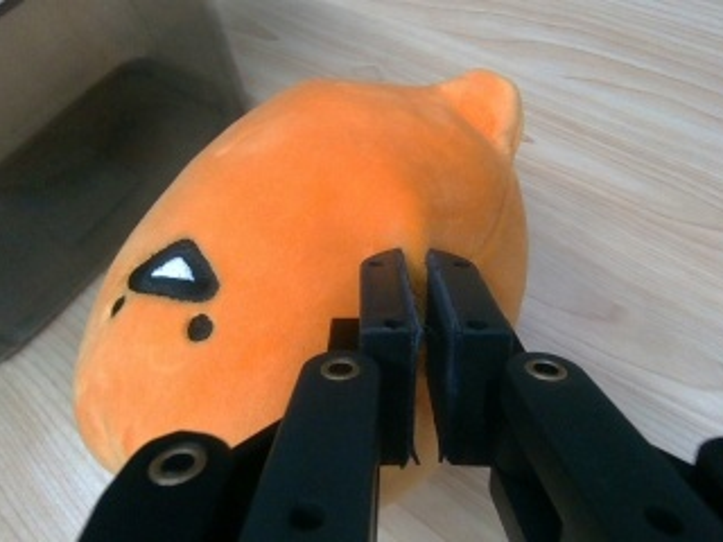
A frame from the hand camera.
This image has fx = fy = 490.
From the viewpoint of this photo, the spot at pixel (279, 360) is 9.4 centimetres away.
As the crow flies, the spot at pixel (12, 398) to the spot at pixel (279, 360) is 19.2 centimetres.
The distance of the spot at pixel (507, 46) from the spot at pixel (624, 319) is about 16.7 centimetres.
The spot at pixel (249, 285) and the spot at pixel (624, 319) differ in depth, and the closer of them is the spot at pixel (249, 285).
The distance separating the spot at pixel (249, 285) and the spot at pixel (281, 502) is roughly 5.6 centimetres.
